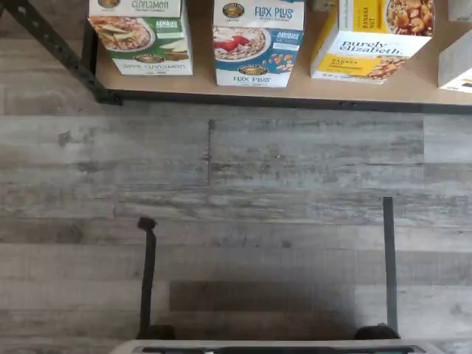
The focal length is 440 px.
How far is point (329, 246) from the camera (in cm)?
85.3
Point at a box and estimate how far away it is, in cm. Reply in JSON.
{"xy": [258, 35], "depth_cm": 61.7}
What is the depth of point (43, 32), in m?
0.58
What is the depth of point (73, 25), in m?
0.88
